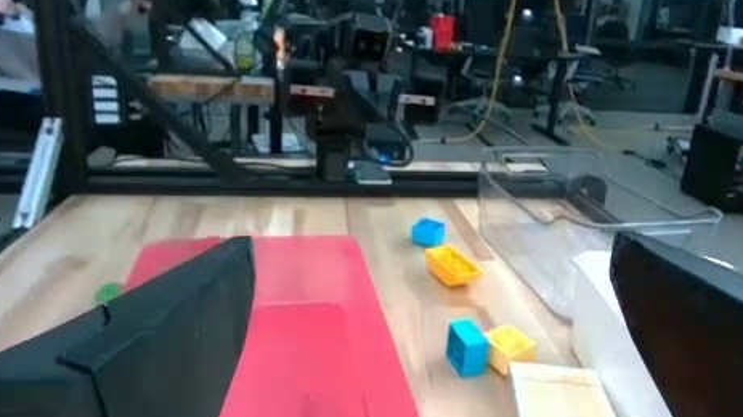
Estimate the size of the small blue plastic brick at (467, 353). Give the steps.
Real span ≈ 4.4 cm
Endpoints: (467, 319), (467, 377)
Apparent span = 377 - 319 = 58 px
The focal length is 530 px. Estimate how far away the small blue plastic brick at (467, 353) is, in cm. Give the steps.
Distance from the camera = focal length · real span / apparent span = 530 · 4.4 / 58 = 40.2 cm
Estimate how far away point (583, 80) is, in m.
5.036
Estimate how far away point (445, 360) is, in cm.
43.5
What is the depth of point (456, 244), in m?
0.648
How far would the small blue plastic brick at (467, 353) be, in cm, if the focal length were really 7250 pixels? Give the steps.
Distance from the camera = focal length · real span / apparent span = 7250 · 4.4 / 58 = 550.0 cm
